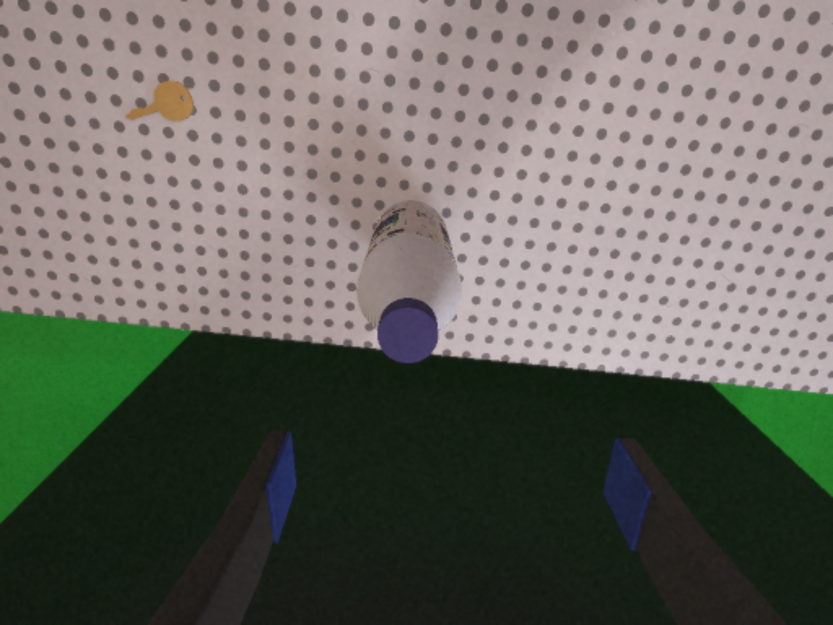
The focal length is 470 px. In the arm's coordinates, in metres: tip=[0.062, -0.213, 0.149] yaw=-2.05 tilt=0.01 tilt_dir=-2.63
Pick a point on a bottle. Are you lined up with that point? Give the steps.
Bottle: pixel (409, 280)
Spot straight below the gripper: (433, 287)
Error right in the picture ~ -0.013 m
Error up in the picture ~ 0.005 m
Picture right, in the arm's axes = (cos(yaw), sin(yaw)) = (cos(-2.05), sin(-2.05)) = (-0.461, -0.887)
Picture up, in the arm's axes = (-sin(yaw), cos(yaw)) = (0.887, -0.461)
Move = error right * picture right + error up * picture up = -0.013 * (-0.461, -0.887) + 0.005 * (0.887, -0.461) = (0.010, 0.009) m
New position = tip + move = (0.062, -0.213) + (0.010, 0.009) = (0.072, -0.204) m
Length of the move = sqrt(0.010**2 + 0.009**2) = 0.013 m
Lined up (within 0.02 m)? 0.013 < 0.02, so yes
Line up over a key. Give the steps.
Key: pixel (168, 103)
Spot straight below the gripper: (433, 287)
Error right in the picture ~ -0.200 m
Error up in the picture ~ 0.089 m
Picture right, in the arm's axes = (cos(yaw), sin(yaw)) = (cos(-2.05), sin(-2.05)) = (-0.461, -0.887)
Picture up, in the arm's axes = (-sin(yaw), cos(yaw)) = (0.887, -0.461)
Move = error right * picture right + error up * picture up = -0.200 * (-0.461, -0.887) + 0.089 * (0.887, -0.461) = (0.171, 0.136) m
New position = tip + move = (0.062, -0.213) + (0.171, 0.136) = (0.233, -0.077) m
Length of the move = sqrt(0.171**2 + 0.136**2) = 0.218 m
Already lined up (within 0.02 m)? 0.218 >= 0.02, so no
